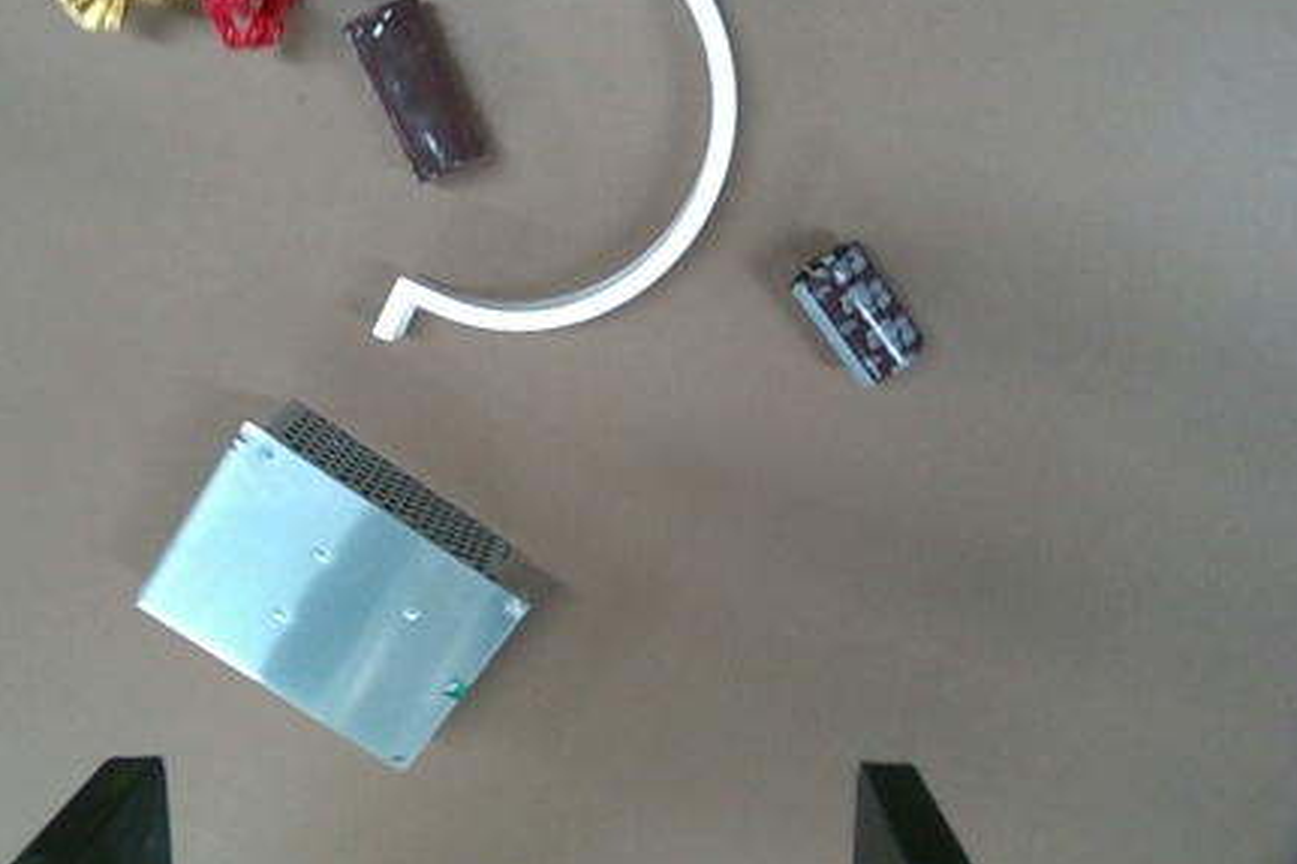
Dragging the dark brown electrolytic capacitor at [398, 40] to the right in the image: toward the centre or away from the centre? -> toward the centre
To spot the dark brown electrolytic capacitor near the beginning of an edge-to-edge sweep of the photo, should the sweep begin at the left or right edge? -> left
